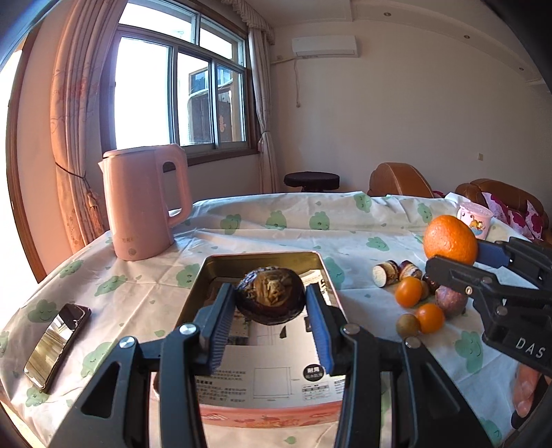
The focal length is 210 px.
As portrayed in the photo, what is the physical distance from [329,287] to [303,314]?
0.148 feet

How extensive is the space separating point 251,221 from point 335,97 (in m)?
2.38

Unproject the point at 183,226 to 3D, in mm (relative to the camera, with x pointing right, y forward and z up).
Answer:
(-199, 456, 22)

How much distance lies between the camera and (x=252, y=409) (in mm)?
94

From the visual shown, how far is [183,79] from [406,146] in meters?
2.39

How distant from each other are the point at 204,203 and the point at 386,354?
0.48m

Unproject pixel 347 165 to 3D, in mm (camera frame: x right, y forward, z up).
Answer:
(928, 2300, 844)

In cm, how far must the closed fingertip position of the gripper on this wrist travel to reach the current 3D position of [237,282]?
15.9

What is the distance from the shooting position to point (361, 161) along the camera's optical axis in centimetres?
222.5

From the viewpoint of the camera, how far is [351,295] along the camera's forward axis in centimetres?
25.0

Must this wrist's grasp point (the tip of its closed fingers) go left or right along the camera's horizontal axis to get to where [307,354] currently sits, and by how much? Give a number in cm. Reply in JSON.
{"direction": "right", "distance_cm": 3.6}

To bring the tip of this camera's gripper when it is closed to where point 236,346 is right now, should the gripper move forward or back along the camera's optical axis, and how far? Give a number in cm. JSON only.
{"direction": "forward", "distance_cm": 5.7}

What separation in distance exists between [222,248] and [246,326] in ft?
0.64

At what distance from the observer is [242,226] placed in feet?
1.42

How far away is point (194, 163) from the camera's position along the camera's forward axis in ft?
4.63

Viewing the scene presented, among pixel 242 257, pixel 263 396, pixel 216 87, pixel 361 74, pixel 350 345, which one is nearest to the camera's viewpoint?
pixel 350 345

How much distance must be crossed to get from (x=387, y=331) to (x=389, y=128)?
99.58 inches

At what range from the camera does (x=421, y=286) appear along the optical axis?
0.676 ft

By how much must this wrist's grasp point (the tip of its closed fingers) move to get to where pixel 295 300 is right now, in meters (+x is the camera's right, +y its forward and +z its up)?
(0.014, -0.020, 0.000)

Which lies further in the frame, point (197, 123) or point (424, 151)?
point (424, 151)

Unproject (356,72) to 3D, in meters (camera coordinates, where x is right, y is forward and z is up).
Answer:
(1.014, 1.764, 1.924)

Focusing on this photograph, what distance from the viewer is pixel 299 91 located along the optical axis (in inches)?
83.44

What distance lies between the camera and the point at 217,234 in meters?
0.42

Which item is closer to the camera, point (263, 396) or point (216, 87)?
point (263, 396)

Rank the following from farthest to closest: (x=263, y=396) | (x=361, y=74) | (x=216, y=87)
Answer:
(x=361, y=74) → (x=216, y=87) → (x=263, y=396)

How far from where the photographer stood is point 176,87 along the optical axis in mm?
1125

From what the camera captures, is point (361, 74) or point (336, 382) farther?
point (361, 74)
